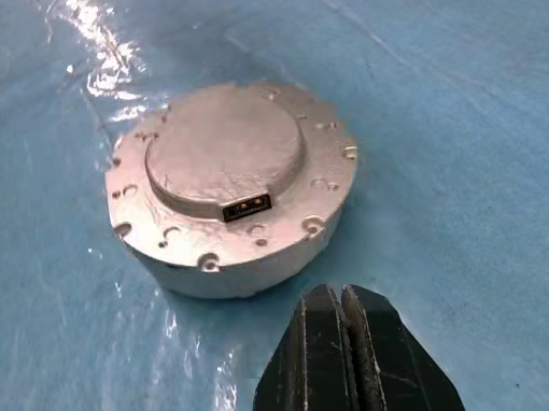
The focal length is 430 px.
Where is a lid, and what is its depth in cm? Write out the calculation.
Pixel: (223, 152)
Edges: (142, 264), (325, 102)
Size in pixels = sqrt((325 - 142)^2 + (264 - 102)^2) = 244 px
Physical size ≈ 9.6 cm
Depth = focal length * physical size / size in pixels = 430 * 9.6 / 244 = 16.9 cm
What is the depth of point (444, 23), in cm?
24.4
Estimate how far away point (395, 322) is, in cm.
7.8
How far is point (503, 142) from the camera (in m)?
0.190
